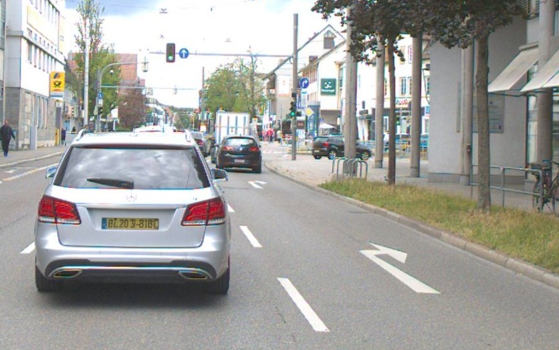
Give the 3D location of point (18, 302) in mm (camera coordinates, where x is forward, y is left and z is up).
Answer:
(9313, 2335, -1088)

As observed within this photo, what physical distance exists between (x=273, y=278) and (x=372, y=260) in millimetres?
2538

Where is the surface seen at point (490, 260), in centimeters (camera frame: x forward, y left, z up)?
(1415, -273, -106)

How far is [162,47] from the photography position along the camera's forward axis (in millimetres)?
57481

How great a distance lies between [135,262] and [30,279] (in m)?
2.30

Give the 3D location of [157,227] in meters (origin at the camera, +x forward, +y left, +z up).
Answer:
(8.86, 1.03, -0.42)

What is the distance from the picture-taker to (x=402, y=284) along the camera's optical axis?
37.3ft

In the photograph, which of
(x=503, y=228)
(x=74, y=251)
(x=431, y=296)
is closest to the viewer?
(x=74, y=251)

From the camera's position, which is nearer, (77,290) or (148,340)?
(148,340)

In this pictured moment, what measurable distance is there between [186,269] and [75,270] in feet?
3.07

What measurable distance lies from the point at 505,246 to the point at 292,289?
5043 mm

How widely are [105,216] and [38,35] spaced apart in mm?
60496

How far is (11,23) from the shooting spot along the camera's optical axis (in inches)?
2357

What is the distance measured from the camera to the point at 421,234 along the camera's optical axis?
17.6m

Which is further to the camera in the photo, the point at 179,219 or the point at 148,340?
the point at 179,219

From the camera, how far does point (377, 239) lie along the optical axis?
16522 millimetres

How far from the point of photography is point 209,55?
5826 cm

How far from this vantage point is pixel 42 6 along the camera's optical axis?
6897 cm

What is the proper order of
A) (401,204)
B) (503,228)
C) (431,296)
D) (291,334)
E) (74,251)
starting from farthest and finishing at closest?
(401,204)
(503,228)
(431,296)
(74,251)
(291,334)

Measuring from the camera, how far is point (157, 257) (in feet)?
29.0

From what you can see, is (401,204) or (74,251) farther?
(401,204)

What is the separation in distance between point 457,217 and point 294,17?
41.1 metres

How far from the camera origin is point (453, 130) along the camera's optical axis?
128 ft
